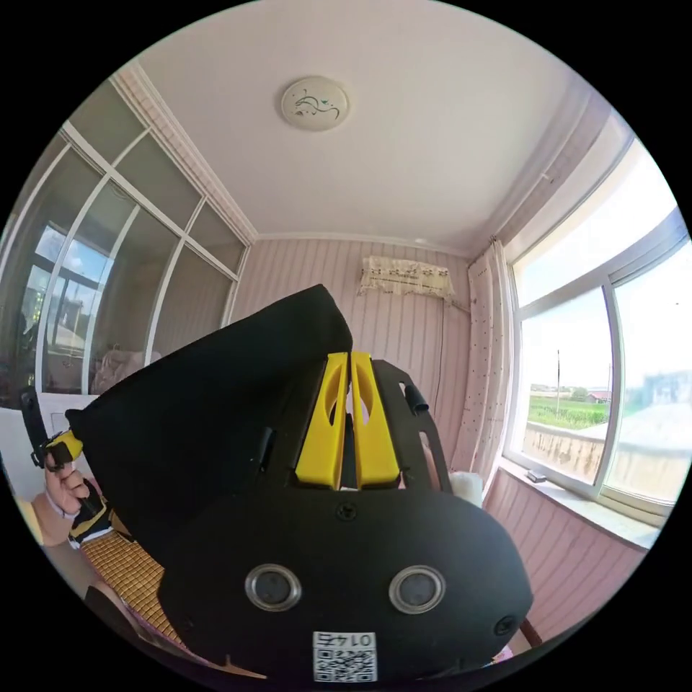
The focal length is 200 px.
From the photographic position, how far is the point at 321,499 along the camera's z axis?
0.153 feet

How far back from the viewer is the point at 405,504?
4.5 cm

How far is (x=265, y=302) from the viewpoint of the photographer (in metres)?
1.928

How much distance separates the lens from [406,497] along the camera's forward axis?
0.046 metres
